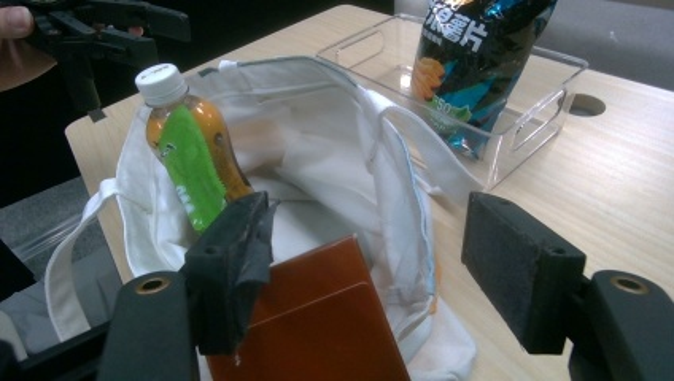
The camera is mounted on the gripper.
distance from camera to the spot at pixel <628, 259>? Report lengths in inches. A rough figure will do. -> 11 inches
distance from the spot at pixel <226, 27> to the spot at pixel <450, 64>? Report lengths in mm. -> 1216 millimetres
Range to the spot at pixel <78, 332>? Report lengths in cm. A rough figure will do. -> 28 centimetres
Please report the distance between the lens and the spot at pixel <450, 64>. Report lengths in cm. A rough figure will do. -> 33 centimetres
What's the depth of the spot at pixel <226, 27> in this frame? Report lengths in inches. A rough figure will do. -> 51 inches
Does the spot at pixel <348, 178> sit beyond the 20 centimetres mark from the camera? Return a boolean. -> true
